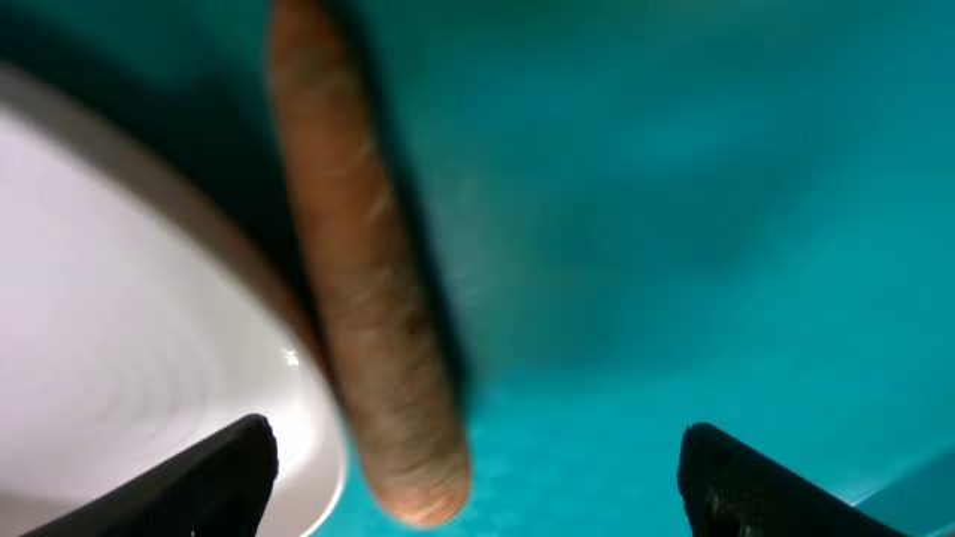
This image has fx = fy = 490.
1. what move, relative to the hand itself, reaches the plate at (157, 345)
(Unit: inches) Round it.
left by 3 / up by 0 / forward by 1
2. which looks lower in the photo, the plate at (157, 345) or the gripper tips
the gripper tips
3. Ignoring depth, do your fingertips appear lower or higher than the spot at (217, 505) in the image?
higher
